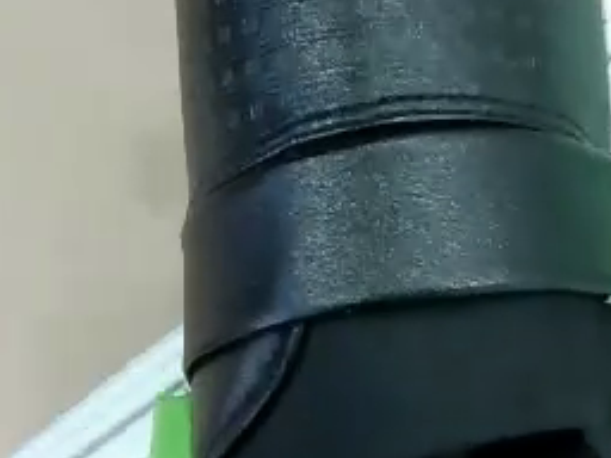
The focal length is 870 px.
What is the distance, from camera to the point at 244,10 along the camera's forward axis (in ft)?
0.398

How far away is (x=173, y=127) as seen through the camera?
0.956ft

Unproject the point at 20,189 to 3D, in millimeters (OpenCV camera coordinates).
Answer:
(-103, -14, 303)

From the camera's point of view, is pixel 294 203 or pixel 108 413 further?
pixel 108 413

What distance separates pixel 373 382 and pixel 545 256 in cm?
2.8

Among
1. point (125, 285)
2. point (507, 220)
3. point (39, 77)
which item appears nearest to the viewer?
point (507, 220)

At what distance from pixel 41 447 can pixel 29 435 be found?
195 millimetres

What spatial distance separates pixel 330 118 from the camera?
11.4 cm

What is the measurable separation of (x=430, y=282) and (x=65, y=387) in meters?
0.261

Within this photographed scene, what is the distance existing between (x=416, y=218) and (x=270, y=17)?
0.035 metres

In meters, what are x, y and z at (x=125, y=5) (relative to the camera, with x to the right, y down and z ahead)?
(-0.058, -0.073, 0.274)

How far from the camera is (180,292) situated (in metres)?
0.317

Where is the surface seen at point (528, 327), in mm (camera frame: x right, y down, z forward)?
(30, 13, 112)

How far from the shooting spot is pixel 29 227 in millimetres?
309

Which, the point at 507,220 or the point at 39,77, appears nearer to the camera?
the point at 507,220

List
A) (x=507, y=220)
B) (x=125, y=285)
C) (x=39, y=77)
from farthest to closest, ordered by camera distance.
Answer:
(x=125, y=285), (x=39, y=77), (x=507, y=220)

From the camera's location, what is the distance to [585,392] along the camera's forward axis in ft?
0.376

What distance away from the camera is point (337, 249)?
0.111 metres

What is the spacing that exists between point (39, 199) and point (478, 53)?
8.83 inches

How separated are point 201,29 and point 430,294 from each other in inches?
2.09

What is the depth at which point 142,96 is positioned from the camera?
287mm

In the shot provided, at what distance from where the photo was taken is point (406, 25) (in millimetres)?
114
